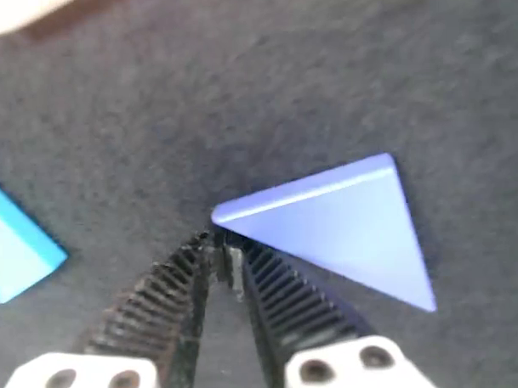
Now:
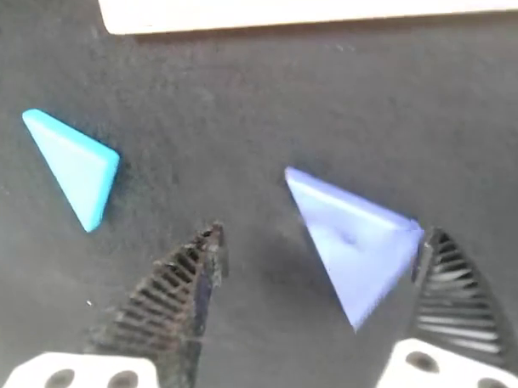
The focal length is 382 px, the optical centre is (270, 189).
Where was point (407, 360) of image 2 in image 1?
on the gripper
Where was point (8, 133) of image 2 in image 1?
out of view
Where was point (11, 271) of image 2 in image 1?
hidden
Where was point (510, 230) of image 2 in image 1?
out of view
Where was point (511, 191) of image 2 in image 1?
out of view
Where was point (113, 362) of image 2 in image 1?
on the gripper
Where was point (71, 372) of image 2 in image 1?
on the gripper
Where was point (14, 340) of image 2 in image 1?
out of view
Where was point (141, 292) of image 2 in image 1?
on the gripper
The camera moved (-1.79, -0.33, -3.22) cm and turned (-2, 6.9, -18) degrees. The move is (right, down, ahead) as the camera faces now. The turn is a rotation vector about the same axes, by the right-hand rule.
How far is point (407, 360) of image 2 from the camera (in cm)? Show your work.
Match in image 1: it moves with the camera, so can't triangulate
Depth by eye ≈ 7.6 cm
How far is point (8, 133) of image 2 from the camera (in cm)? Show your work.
Match in image 1: out of view, so can't triangulate
Depth by eye ≈ 15.3 cm
